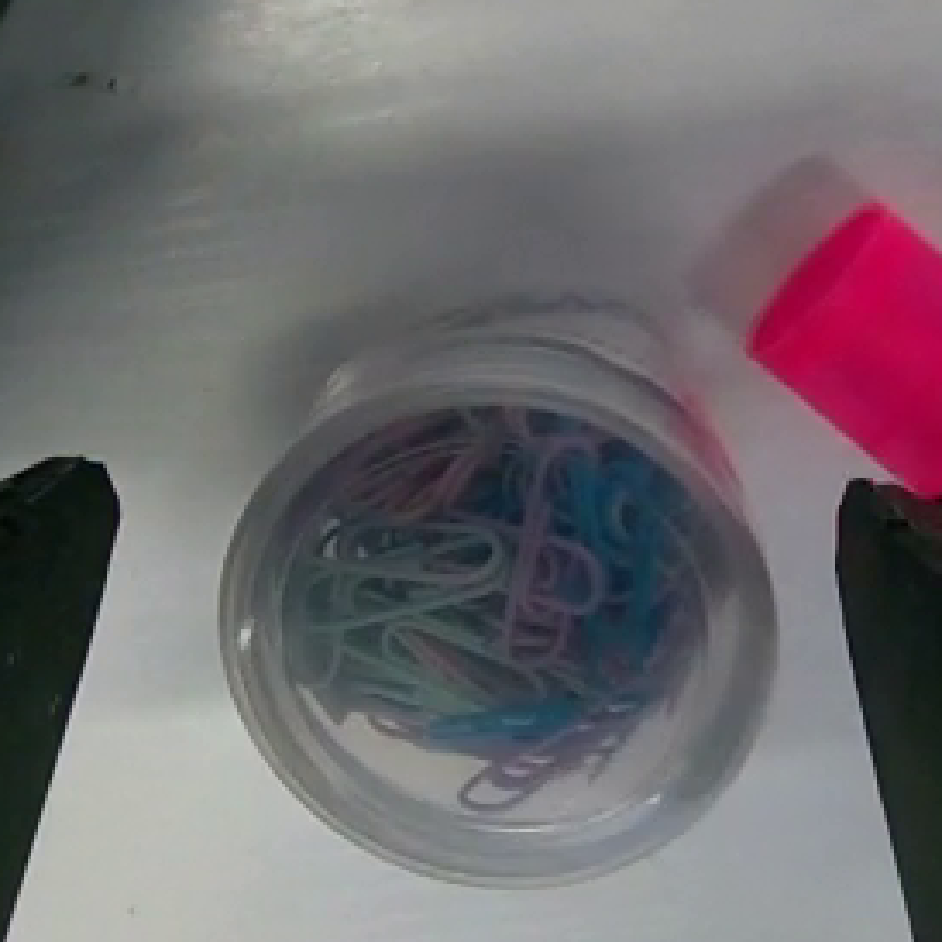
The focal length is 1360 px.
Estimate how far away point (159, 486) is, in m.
0.191
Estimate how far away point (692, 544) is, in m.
0.142
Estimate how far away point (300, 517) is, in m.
0.148
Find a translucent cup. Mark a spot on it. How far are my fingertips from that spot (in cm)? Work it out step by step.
Where the fingertips would meet: at (463, 504), depth ≈ 14.9 cm
Translucent cup: at (500, 589), depth ≈ 15.0 cm
Forward = object depth − fingertip depth = 15.0 − 14.9 = 0.1 cm
Right of the fingertips ≈ 0.4 cm
Down from the fingertips ≈ 1.0 cm
Total distance = √(forward² + right² + down²) = √(0.1² + 0.4² + 1.0²) = 1.1 cm
